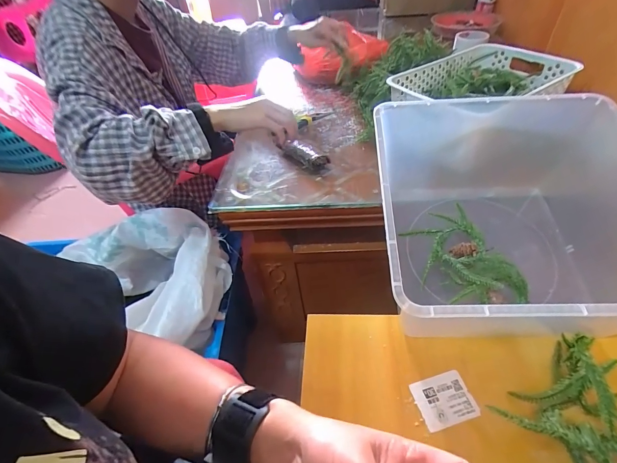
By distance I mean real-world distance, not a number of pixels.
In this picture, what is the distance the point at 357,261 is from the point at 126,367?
463 mm

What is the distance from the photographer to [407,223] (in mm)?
485

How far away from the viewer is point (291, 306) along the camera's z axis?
802mm

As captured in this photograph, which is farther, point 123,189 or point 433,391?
point 123,189

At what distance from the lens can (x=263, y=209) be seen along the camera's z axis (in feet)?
1.79

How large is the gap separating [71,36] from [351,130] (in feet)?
1.69

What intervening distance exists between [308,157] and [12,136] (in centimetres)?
180.2

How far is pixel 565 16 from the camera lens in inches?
32.77

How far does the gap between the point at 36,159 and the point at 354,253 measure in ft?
6.25

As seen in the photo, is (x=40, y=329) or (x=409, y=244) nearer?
(x=40, y=329)

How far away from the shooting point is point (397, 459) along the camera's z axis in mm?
199

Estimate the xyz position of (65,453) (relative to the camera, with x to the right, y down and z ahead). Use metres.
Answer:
(-0.123, 0.113, 0.166)

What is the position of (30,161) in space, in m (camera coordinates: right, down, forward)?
(-1.435, -0.361, 1.750)

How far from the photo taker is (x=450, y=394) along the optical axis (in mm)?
334

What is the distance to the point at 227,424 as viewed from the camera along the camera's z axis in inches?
9.22

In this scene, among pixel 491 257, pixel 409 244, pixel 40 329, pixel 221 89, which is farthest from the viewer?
pixel 221 89

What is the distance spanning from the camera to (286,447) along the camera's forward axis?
0.716 feet

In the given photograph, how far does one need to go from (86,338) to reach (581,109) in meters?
0.59

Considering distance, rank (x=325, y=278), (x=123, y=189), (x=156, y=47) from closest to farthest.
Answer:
(x=123, y=189) < (x=325, y=278) < (x=156, y=47)

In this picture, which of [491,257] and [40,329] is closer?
[40,329]

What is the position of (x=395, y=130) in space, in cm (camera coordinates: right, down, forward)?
(12.7, -14.5, 46.3)

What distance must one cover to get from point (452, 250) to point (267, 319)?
800 millimetres

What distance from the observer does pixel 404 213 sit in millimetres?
498
